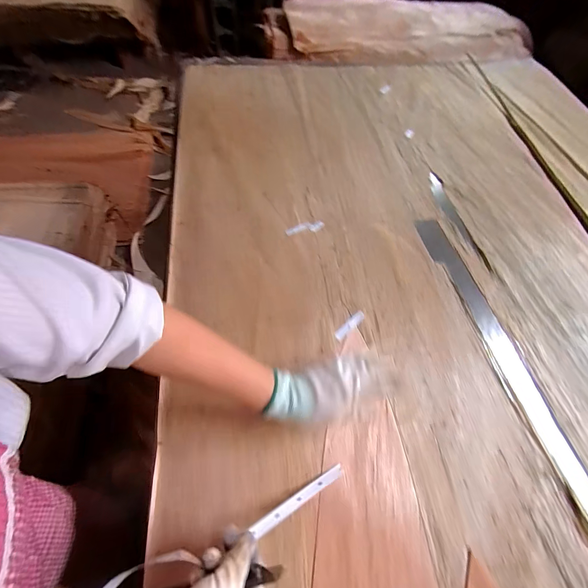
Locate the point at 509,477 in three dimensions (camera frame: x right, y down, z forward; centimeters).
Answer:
(29.9, 25.6, 41.3)

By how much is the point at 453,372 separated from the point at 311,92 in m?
1.135

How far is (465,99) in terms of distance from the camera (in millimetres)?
1053

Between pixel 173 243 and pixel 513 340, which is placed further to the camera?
pixel 173 243

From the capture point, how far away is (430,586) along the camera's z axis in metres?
0.352

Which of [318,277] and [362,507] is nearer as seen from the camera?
[362,507]

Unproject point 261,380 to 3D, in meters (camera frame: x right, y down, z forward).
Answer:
(-0.039, 0.106, 0.366)

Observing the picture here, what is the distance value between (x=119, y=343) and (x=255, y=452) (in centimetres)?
25.2

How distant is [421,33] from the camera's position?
1720mm

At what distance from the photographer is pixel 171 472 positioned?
1.362ft

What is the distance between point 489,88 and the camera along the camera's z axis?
1.059 metres

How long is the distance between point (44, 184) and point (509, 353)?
5.625 ft

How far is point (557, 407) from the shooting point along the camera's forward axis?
462 millimetres

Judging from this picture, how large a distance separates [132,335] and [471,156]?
94.0 centimetres

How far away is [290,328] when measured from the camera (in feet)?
1.662

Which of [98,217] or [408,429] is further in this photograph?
[98,217]

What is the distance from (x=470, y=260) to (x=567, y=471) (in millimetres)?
373

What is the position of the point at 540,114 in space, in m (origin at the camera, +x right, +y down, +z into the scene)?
(0.921, -0.672, 1.108)

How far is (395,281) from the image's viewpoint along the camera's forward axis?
56.8cm

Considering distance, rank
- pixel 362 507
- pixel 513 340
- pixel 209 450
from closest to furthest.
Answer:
pixel 362 507, pixel 209 450, pixel 513 340

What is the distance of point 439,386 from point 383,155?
56.0cm

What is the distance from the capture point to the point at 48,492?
449 millimetres

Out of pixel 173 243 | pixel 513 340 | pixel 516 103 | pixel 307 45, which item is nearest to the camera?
pixel 513 340
